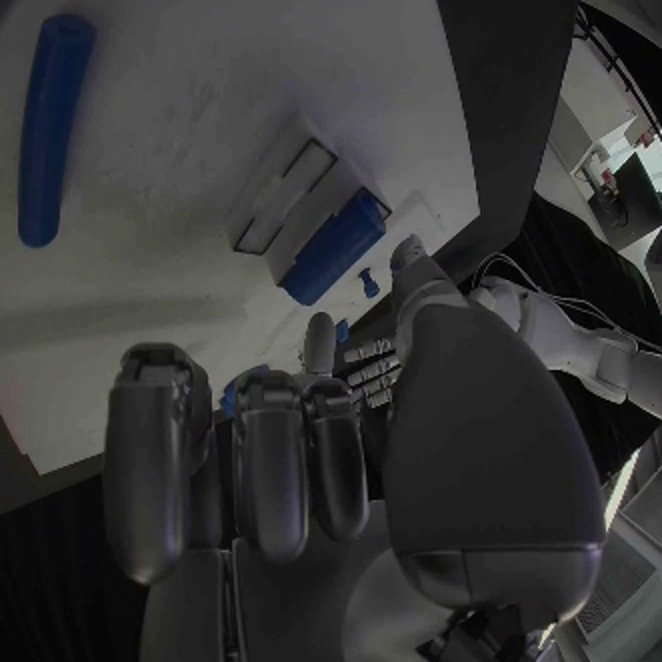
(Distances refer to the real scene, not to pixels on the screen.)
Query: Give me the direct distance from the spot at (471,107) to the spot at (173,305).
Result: 19.8 centimetres
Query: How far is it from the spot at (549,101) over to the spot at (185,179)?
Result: 26.7 centimetres
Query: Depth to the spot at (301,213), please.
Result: 12.3 centimetres
